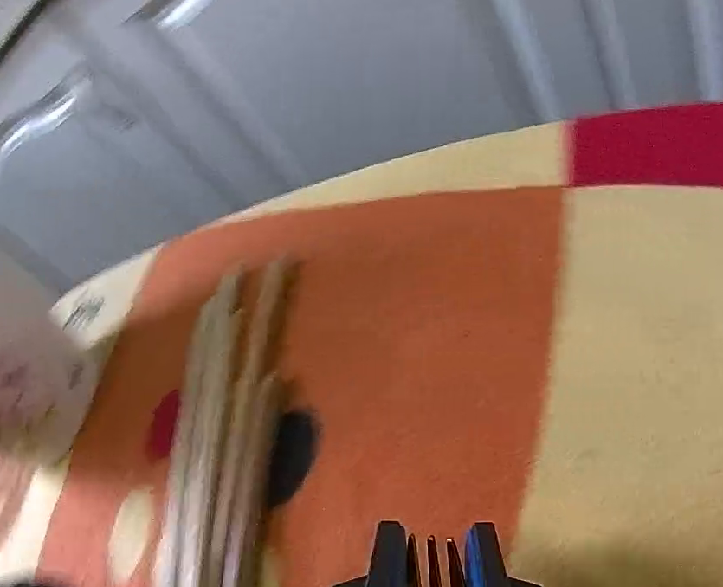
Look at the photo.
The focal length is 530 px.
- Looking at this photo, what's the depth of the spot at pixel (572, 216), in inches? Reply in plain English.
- The spot at pixel (572, 216) sits 7.0 inches from the camera.
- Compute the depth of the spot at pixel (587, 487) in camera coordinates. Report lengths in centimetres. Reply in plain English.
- The spot at pixel (587, 487) sits 12.3 centimetres from the camera.
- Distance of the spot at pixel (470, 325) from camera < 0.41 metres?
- Yes
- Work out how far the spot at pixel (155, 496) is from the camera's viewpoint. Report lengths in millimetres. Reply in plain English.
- The spot at pixel (155, 496) sits 208 millimetres from the camera.
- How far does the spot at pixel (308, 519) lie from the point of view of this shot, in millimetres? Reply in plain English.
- The camera is separated from the spot at pixel (308, 519) by 161 millimetres.
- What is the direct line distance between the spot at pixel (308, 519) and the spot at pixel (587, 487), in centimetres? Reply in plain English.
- The distance separating the spot at pixel (308, 519) and the spot at pixel (587, 487) is roughly 8.9 centimetres.
